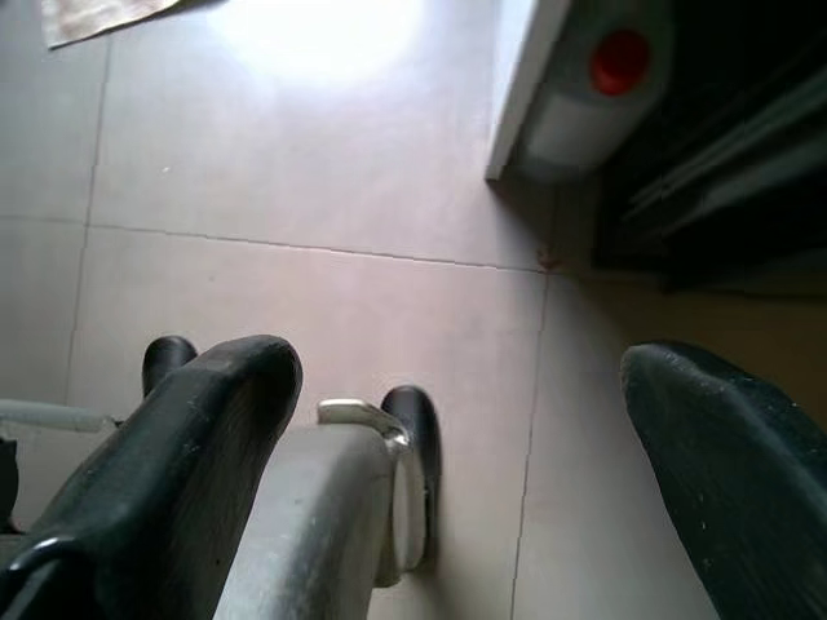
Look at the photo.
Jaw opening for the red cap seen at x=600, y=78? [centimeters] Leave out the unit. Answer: 4.1
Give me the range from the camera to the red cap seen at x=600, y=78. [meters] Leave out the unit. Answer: 0.380
